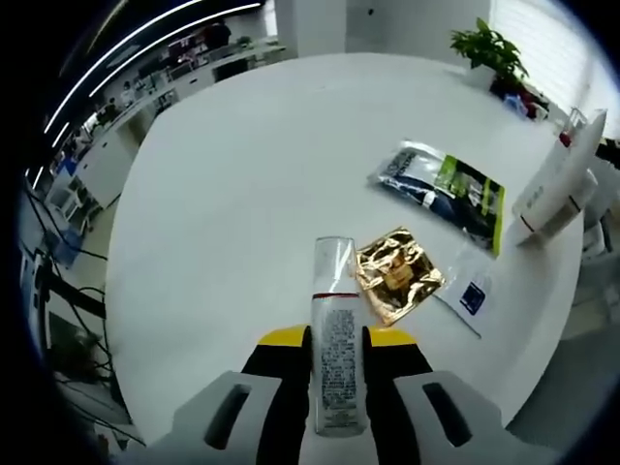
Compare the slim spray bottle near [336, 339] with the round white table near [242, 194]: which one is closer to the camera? the slim spray bottle
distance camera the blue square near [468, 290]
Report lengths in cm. 14.2 cm
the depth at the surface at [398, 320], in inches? 5.4 in
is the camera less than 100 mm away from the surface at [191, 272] no
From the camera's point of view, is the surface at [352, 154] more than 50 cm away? no
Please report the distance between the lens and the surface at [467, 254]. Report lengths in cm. 15.8 cm
